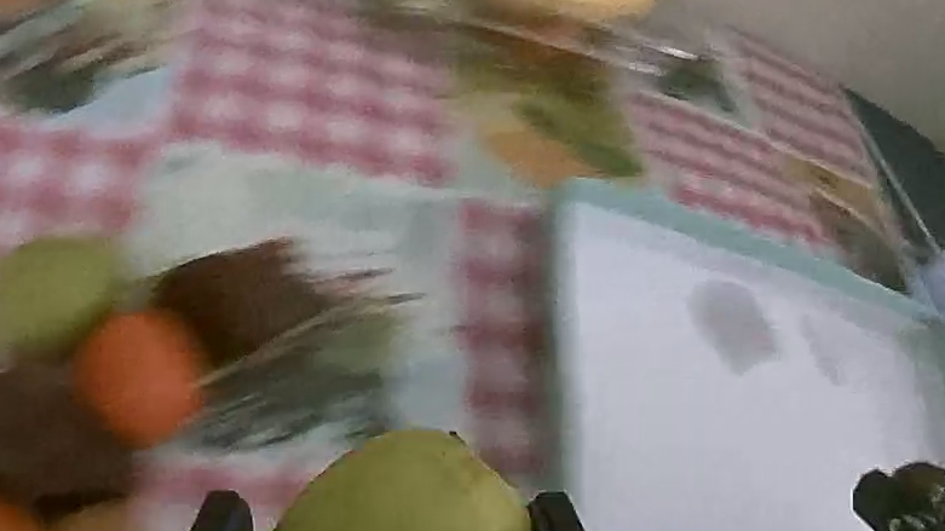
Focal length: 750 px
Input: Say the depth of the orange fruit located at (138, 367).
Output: The orange fruit located at (138, 367) sits about 20.3 centimeters away.
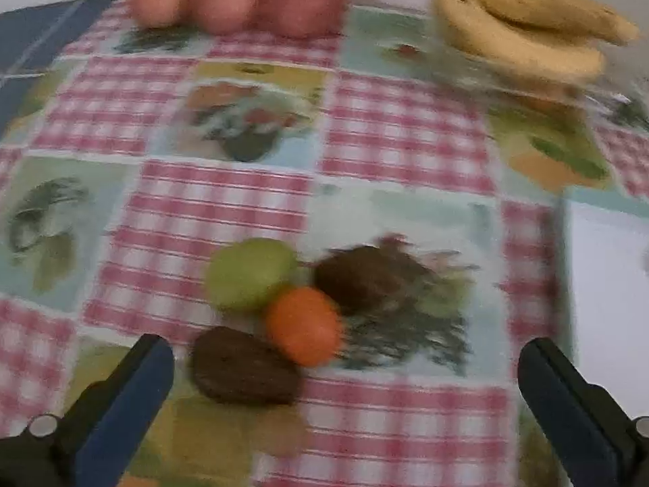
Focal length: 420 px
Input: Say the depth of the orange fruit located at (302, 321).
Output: The orange fruit located at (302, 321) sits about 18.3 centimeters away.
